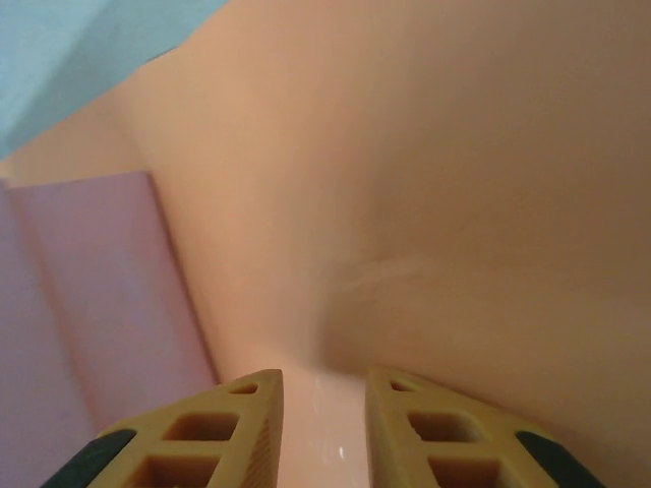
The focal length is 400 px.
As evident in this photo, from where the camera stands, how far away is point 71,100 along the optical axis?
0.151 meters

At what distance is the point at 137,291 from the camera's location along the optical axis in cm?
11.8

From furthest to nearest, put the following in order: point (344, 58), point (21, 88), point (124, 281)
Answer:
point (21, 88) > point (124, 281) > point (344, 58)

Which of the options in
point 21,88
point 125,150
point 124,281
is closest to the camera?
point 124,281

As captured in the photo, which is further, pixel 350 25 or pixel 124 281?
pixel 124 281

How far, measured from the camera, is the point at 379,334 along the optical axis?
89 millimetres

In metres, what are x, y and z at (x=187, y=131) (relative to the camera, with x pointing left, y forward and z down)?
(0.038, 0.112, -0.031)

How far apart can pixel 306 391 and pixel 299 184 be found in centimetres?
5.8

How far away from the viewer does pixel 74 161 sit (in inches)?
6.44

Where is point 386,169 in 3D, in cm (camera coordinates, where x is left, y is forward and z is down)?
(-1.2, 7.7, -1.4)

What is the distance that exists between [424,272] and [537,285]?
0.020m

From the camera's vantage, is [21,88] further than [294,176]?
Yes

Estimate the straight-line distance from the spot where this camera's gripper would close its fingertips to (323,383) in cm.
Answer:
1.2

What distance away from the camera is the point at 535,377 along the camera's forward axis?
2.77 inches

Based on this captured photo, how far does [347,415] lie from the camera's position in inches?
4.07

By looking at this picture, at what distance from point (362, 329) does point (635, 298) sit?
0.051m

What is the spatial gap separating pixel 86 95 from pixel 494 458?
0.161 meters

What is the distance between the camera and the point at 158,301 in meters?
0.123

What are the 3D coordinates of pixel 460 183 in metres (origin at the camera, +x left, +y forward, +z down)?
(-0.024, 0.069, -0.010)

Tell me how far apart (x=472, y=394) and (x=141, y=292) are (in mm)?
94

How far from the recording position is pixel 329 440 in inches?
4.36

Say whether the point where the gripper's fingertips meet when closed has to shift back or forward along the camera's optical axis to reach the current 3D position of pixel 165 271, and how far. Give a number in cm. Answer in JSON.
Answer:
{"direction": "forward", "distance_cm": 3.3}

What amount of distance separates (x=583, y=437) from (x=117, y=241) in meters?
0.119

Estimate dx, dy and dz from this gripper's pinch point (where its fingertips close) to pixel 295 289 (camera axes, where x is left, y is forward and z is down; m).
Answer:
(0.008, 0.009, -0.022)

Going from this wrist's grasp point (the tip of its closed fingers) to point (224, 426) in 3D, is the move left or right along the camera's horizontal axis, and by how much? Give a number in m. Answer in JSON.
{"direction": "left", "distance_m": 0.019}

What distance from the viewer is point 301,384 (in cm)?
11.2

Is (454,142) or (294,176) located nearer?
(454,142)
